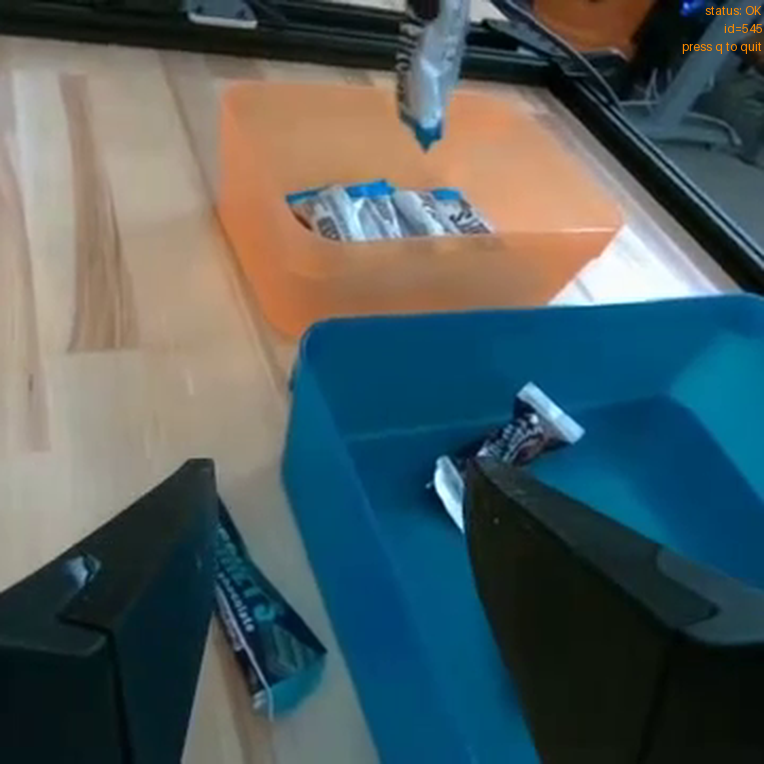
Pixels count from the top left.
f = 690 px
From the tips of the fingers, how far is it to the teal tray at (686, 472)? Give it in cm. Approx. 28.9 cm.
